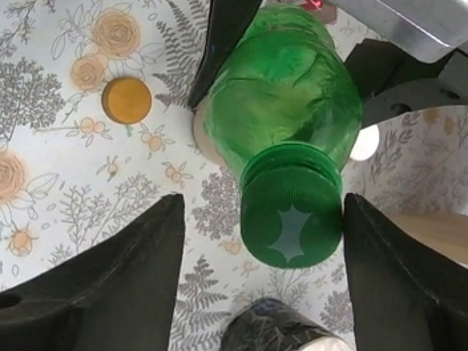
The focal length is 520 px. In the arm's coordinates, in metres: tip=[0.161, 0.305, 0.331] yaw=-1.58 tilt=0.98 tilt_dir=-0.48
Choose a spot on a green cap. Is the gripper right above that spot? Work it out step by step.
Green cap: at (291, 181)
Spot straight below the gripper: (262, 207)
Offset right in the image ~ 0.005 m
Offset up in the image ~ 0.008 m
Image right, in the arm's axes = (cos(yaw), sin(yaw)) = (cos(-1.58), sin(-1.58)) = (-0.009, -1.000)
Image up, in the arm's axes = (-sin(yaw), cos(yaw)) = (1.000, -0.009)
Move = offset right * image right + offset up * image up = 0.005 * (-0.009, -1.000) + 0.008 * (1.000, -0.009) = (0.008, -0.005) m
Goal = tip + move = (0.161, 0.305) + (0.008, -0.005) = (0.169, 0.300) m
Length of the move = sqrt(0.008**2 + (-0.005)**2) = 0.009 m
Lined up (within 0.02 m)? 0.009 < 0.02, so yes
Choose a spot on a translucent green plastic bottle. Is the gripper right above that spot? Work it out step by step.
Translucent green plastic bottle: at (283, 104)
Spot straight below the gripper: (262, 207)
Offset right in the image ~ 0.026 m
Offset up in the image ~ 0.030 m
Image right, in the arm's axes = (cos(yaw), sin(yaw)) = (cos(-1.58), sin(-1.58)) = (-0.009, -1.000)
Image up, in the arm's axes = (-sin(yaw), cos(yaw)) = (1.000, -0.009)
Move = offset right * image right + offset up * image up = 0.026 * (-0.009, -1.000) + 0.030 * (1.000, -0.009) = (0.030, -0.026) m
Goal = tip + move = (0.161, 0.305) + (0.030, -0.026) = (0.191, 0.279) m
Length of the move = sqrt(0.030**2 + (-0.026)**2) = 0.040 m
Lined up (within 0.02 m)? 0.040 >= 0.02, so no
